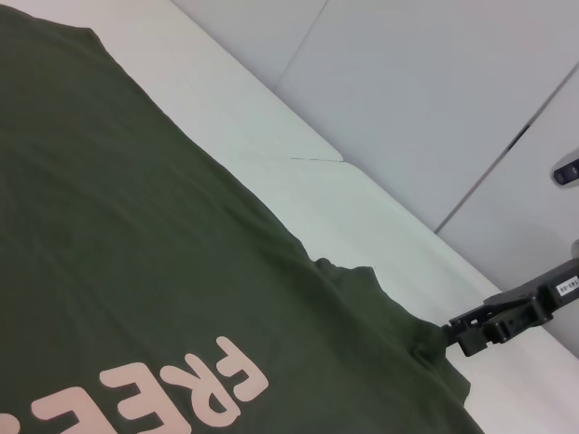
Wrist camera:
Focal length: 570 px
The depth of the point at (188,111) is six hundred ninety millimetres.
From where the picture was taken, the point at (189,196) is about five hundred thirteen millimetres away.
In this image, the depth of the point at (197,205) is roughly five hundred seven millimetres.
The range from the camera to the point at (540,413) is five hundred sixty-one millimetres.
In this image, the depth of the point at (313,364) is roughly four hundred seventeen millimetres.
